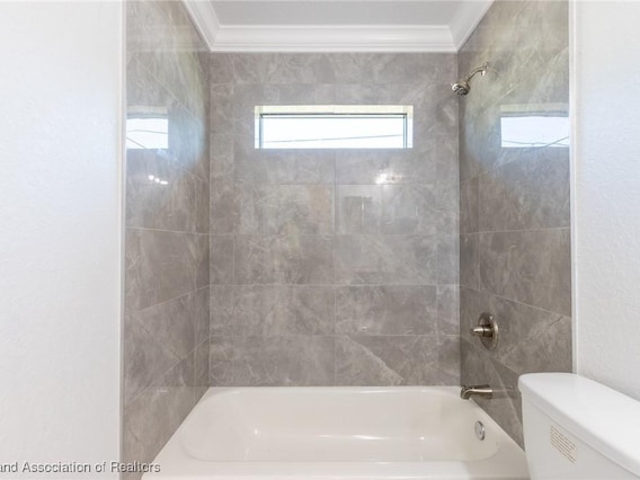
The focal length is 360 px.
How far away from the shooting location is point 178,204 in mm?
1536

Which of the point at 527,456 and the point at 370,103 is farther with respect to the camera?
the point at 370,103

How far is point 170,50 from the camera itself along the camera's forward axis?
1439 mm

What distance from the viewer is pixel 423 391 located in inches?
79.4

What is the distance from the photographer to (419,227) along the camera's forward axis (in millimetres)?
2064

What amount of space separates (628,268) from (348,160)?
1404 mm

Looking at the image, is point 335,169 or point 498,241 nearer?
point 498,241

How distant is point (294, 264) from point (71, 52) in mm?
1412

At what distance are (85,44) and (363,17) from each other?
1.49 m

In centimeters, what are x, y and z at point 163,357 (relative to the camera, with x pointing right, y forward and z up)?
(-60, 137, -45)

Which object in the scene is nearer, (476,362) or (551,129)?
(551,129)

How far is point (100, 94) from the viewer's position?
0.96 m

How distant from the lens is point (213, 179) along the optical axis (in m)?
2.06

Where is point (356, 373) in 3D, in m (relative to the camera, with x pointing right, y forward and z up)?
(0.21, 2.05, -0.76)

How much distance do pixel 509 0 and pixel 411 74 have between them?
2.13 ft

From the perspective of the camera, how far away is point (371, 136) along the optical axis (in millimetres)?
2117

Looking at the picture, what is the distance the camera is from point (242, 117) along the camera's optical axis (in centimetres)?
207

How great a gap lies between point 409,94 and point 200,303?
1.64 m

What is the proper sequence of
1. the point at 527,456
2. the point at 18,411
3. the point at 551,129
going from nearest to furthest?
the point at 18,411 < the point at 527,456 < the point at 551,129

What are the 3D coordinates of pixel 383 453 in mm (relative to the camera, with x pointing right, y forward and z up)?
(336, 1920, -1131)

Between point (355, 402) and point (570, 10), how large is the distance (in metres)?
1.92

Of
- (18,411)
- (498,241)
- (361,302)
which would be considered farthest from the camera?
(361,302)

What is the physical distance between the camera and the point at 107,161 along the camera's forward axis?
99 cm
